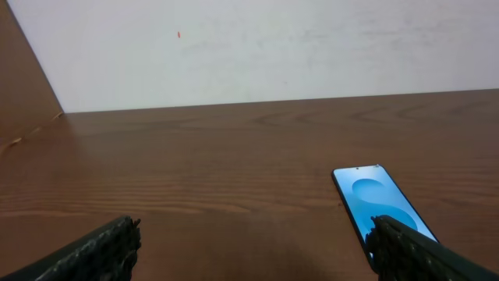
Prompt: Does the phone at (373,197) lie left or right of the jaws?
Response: right

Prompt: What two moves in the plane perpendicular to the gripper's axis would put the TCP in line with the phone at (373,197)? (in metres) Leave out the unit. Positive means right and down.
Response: 0.150, 0.127

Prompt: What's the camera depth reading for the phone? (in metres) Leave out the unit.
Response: 0.310

